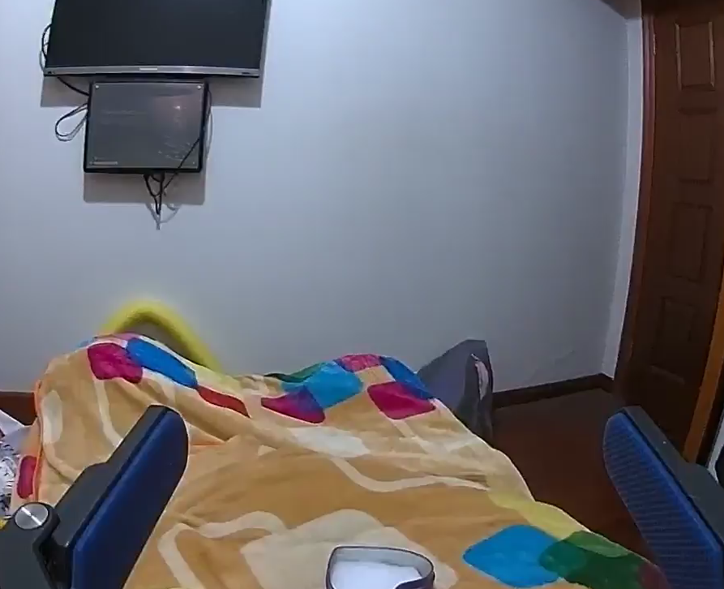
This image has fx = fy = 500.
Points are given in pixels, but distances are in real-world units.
[request] How much distance lies between the spot at pixel (653, 349) and the spot at pixel (187, 42), point to point? Reply in plain English.
[reply] I get 2.23 metres.
[request] Give a pixel on a patchwork blanket, and its distance along the optical axis in metres. If something is missing from the image, reply missing.
[reply] (272, 477), 0.56 metres
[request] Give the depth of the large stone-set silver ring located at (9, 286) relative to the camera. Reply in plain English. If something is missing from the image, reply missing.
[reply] missing
